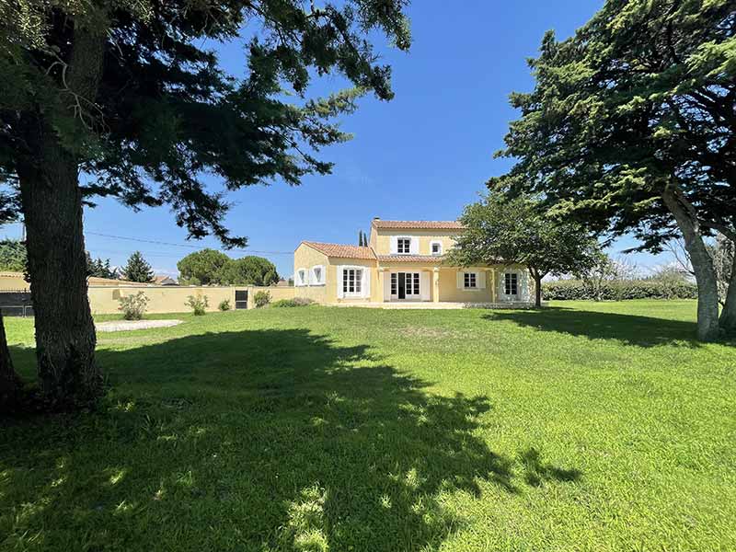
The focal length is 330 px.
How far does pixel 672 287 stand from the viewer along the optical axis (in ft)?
103

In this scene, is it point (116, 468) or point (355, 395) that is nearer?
point (116, 468)

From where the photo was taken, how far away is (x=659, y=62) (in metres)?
8.34

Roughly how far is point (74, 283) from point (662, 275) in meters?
46.0

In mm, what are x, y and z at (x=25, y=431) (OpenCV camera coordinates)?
(-3321, 1511, 3180)

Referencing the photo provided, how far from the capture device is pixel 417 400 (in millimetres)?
4395

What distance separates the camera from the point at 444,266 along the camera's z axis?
77.4 feet

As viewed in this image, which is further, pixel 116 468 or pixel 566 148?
pixel 566 148

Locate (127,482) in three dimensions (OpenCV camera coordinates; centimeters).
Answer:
(-185, 159, 253)

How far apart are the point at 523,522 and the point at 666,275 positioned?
43.8m

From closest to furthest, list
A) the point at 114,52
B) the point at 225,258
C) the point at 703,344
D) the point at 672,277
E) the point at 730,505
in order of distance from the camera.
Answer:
the point at 730,505
the point at 114,52
the point at 703,344
the point at 672,277
the point at 225,258

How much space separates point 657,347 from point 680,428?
515 cm

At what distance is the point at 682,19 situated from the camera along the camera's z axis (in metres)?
7.14

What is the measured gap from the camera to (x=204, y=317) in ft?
53.9

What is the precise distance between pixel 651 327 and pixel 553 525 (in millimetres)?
11214

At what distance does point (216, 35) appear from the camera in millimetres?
3703

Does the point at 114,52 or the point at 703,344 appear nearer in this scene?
the point at 114,52

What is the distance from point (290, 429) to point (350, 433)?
649 millimetres

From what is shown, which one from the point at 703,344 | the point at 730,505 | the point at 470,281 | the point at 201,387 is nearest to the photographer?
the point at 730,505

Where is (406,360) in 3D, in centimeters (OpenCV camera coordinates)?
(78, 172, 670)

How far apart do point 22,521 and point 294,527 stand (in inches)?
67.4

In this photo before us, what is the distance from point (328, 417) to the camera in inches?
152

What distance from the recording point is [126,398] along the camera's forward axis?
409cm
